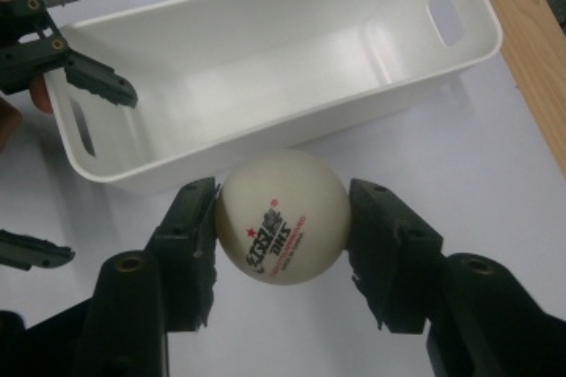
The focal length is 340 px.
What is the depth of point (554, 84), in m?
0.336
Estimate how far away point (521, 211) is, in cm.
30.1
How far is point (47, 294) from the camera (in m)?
0.265
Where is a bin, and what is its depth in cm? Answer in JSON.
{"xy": [268, 77], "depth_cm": 30.2}
